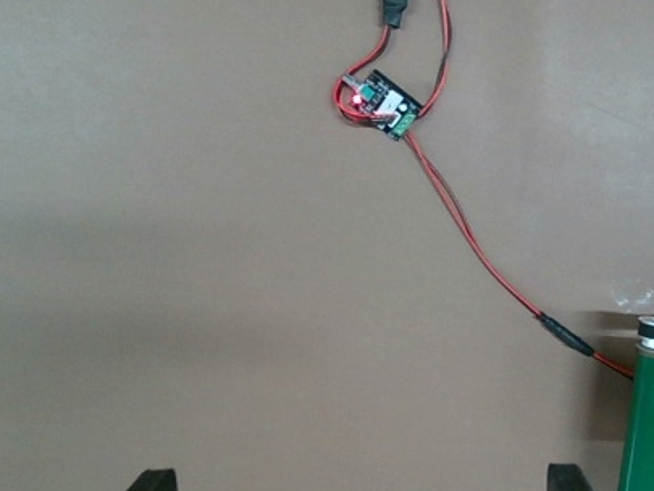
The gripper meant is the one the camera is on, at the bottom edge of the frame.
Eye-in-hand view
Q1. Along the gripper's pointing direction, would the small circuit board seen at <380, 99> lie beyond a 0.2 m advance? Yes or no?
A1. Yes.

